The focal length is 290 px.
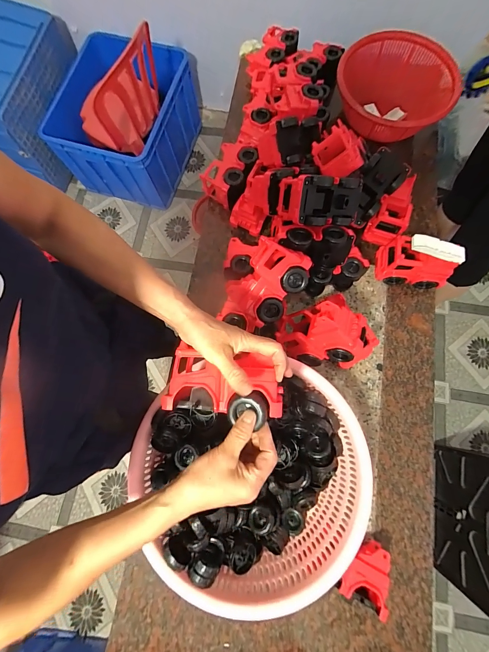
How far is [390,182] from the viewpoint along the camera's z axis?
60.1cm

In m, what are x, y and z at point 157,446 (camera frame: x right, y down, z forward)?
(-0.146, 0.202, 0.486)

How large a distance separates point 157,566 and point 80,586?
190 mm

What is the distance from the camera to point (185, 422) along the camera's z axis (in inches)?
19.19

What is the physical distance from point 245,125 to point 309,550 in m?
0.920

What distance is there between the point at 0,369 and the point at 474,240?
1158 mm

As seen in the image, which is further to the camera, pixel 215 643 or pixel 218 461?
pixel 215 643

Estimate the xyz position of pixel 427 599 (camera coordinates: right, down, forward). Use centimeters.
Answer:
(33.9, 50.6, 53.6)

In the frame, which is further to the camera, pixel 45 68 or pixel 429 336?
pixel 45 68

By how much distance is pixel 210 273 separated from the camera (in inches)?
26.79

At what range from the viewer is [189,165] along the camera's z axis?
1.549 metres

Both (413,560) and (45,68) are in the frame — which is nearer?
(413,560)

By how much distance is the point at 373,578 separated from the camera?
485mm

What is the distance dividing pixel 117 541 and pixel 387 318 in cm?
64.5

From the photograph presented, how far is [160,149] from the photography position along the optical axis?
4.107 feet

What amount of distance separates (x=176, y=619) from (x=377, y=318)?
72.2cm

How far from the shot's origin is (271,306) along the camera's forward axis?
53.3 cm

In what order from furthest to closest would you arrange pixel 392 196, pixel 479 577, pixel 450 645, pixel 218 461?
pixel 450 645, pixel 479 577, pixel 392 196, pixel 218 461

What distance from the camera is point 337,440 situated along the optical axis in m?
0.530

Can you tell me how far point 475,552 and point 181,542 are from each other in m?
0.981

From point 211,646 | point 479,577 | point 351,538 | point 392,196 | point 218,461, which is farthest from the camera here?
point 479,577

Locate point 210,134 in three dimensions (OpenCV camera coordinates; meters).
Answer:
(-0.183, -1.030, 1.557)

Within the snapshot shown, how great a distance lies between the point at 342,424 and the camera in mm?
513
